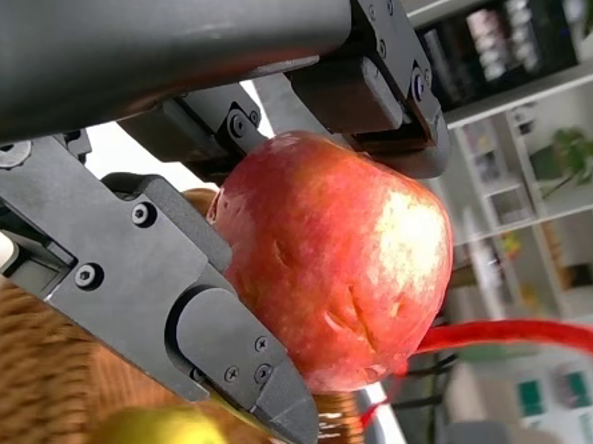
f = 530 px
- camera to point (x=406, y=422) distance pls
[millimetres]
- Approx. 3067 millimetres
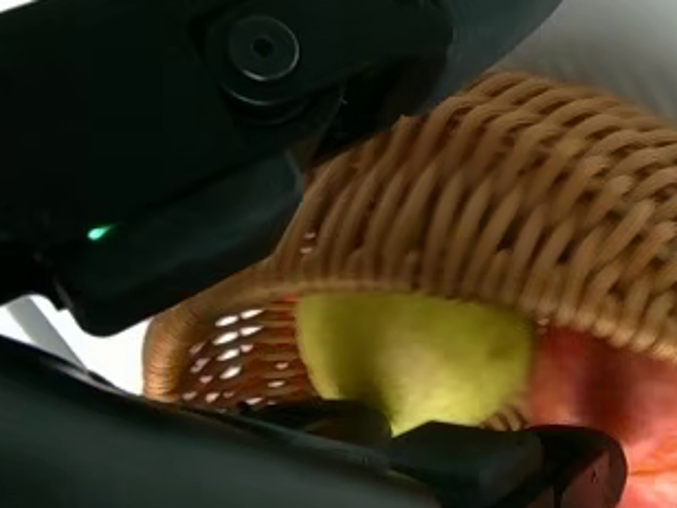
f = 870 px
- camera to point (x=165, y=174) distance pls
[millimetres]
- Approx. 80 millimetres
